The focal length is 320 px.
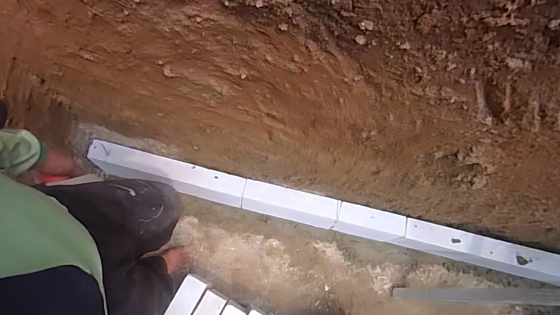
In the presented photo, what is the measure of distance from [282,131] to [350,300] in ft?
2.777

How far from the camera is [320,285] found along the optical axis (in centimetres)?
127.5

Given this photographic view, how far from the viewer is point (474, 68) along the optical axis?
0.488 m

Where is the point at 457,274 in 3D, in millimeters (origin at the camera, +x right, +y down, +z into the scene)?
(704, 467, 1332)

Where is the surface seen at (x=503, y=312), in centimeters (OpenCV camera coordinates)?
(86.2, 60.3, 130.4)

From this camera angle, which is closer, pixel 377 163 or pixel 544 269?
pixel 377 163

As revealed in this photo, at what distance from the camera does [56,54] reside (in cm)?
66.2

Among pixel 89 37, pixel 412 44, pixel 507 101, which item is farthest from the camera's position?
pixel 89 37

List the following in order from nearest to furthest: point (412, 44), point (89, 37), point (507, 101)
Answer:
point (412, 44)
point (507, 101)
point (89, 37)

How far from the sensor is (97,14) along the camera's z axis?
0.516m

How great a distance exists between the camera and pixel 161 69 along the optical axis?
62.5 centimetres

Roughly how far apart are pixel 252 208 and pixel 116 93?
2.315 ft

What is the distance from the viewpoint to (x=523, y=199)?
2.832 feet

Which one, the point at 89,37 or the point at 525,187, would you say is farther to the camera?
the point at 525,187

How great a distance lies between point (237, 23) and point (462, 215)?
3.228ft

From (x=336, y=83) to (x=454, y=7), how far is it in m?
0.211

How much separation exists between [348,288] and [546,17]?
112.8 centimetres

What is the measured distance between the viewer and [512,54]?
45.3 centimetres

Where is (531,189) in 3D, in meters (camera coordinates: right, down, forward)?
(0.587, 0.076, 0.799)

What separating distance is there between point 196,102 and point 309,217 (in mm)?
701

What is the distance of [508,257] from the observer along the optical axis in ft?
3.816

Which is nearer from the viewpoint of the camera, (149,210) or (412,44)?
(412,44)

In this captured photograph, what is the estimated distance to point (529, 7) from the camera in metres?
0.387
